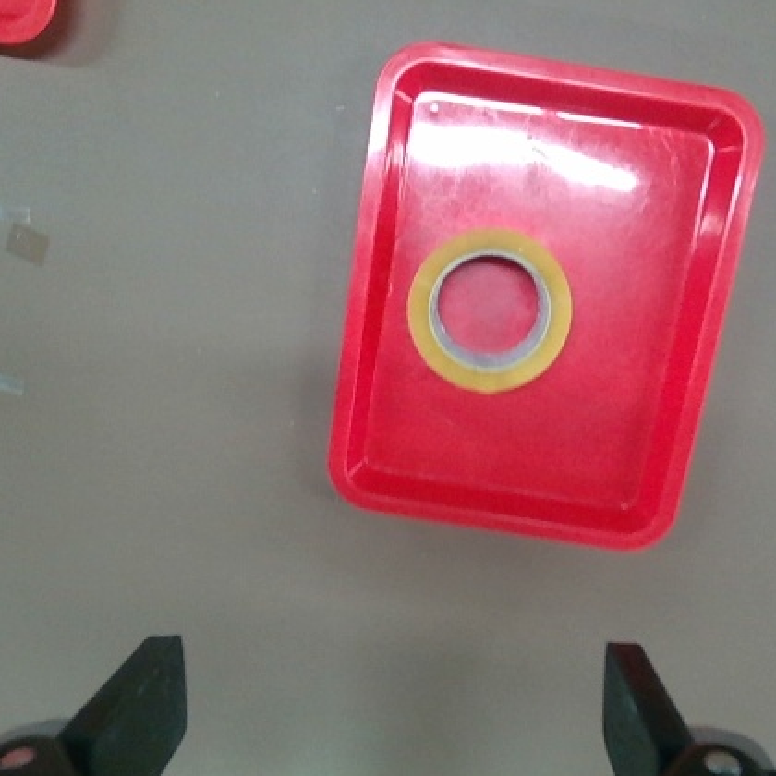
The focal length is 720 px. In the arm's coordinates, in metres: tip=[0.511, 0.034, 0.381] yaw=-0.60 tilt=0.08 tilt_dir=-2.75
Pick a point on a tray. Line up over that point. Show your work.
Tray: at (627, 435)
Going straight down, the gripper lands at: (452, 381)
Gap right in the picture: about 0.136 m
Gap up in the picture: about -0.043 m
Picture right, in the arm's axes = (cos(yaw), sin(yaw)) = (cos(-0.60), sin(-0.60)) = (0.825, -0.565)
Picture up, in the arm's axes = (-sin(yaw), cos(yaw)) = (0.565, 0.825)
Move = gap right * picture right + gap up * picture up = 0.136 * (0.825, -0.565) + (-0.043) * (0.565, 0.825) = (0.088, -0.112) m
Goal = tip + move = (0.511, 0.034) + (0.088, -0.112) = (0.599, -0.078) m
Length of the move = sqrt(0.088^2 + (-0.112)^2) = 0.142 m
Lined up to begin with (within 0.02 m)? 0.142 >= 0.02, so no
